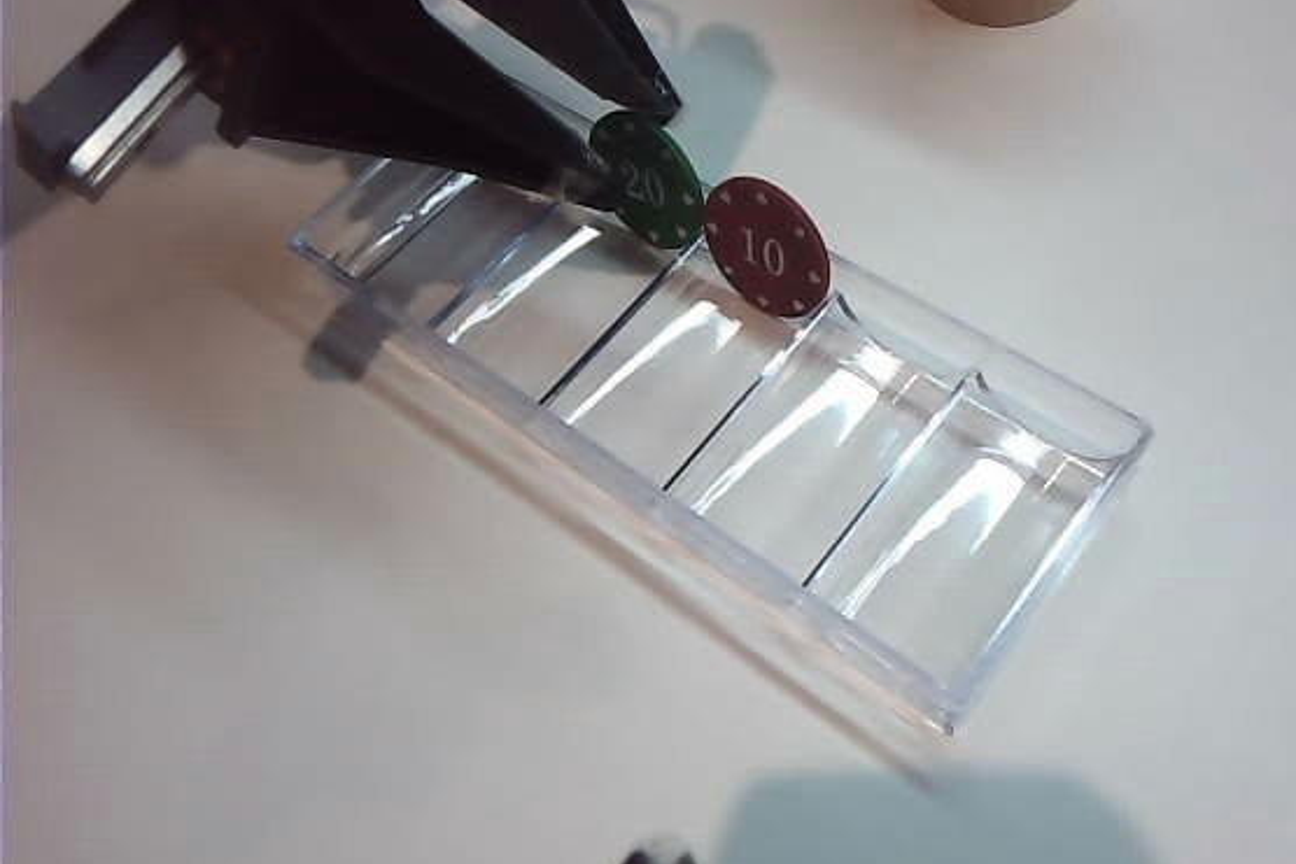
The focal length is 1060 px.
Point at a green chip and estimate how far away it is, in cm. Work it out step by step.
Location: (660, 208)
Edges: (626, 112), (677, 247)
Span in pixels = sqrt((677 - 626)^2 + (247 - 112)^2) = 144 px
Real span: about 3.7 cm
Distance = focal length * real span / span in pixels = 1060 * 3.7 / 144 = 27.2 cm
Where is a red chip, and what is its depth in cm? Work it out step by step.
Location: (763, 238)
Edges: (712, 192), (822, 302)
Span in pixels = sqrt((822 - 712)^2 + (302 - 192)^2) = 156 px
Real span: about 3.8 cm
Distance = focal length * real span / span in pixels = 1060 * 3.8 / 156 = 25.8 cm
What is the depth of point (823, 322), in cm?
27.4
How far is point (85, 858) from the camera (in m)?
0.232
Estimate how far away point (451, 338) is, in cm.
28.6
